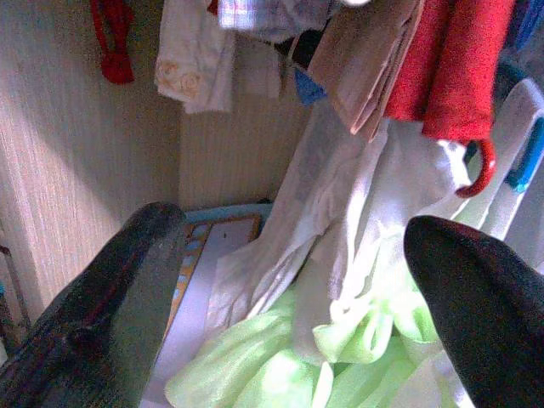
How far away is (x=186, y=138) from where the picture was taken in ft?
2.048

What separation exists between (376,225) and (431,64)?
0.130 meters

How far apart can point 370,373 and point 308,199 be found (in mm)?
155

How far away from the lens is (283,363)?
0.976ft

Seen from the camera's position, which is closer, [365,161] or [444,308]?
[444,308]

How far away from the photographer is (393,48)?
0.503ft

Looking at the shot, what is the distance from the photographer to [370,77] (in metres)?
0.168

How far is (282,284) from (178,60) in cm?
27.3

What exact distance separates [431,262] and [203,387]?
31.1cm

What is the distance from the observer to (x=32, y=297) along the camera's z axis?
0.402 metres

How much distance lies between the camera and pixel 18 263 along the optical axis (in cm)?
37.9

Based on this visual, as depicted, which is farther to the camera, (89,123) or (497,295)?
(89,123)

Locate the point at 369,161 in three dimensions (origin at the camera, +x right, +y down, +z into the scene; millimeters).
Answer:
(70, -32, 258)

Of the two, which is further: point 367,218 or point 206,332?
point 206,332

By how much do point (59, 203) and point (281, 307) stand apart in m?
0.282

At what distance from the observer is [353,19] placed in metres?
0.197

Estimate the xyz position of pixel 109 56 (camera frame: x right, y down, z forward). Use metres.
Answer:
(-0.198, -0.175, 0.408)

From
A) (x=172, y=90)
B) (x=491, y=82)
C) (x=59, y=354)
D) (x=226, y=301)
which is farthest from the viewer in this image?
(x=226, y=301)

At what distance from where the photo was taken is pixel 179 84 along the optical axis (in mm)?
402

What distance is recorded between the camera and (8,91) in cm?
31.1

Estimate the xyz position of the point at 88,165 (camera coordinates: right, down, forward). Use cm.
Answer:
(-23.3, -4.8, 42.8)

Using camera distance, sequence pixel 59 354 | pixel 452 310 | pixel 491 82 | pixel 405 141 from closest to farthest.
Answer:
pixel 59 354 → pixel 452 310 → pixel 491 82 → pixel 405 141
